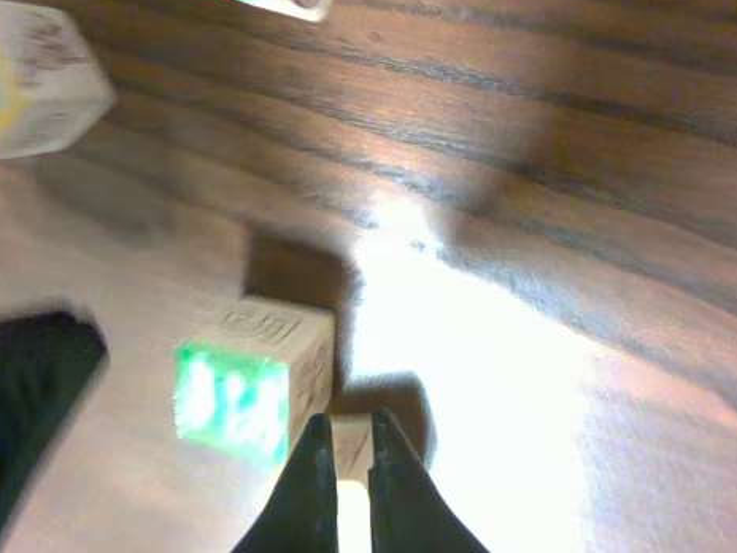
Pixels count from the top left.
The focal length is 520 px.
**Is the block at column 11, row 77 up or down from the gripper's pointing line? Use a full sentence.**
In the end effector's frame, pointing straight at the block at column 11, row 77 requires the gripper to move up.

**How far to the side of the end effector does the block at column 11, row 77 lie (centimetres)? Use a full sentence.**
Laterally, the block at column 11, row 77 lies away from the gripper tips by 8 cm left.

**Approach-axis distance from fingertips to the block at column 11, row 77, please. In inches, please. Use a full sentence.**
The fingertips would come level with the block at column 11, row 77 after a forward move of 2 in.

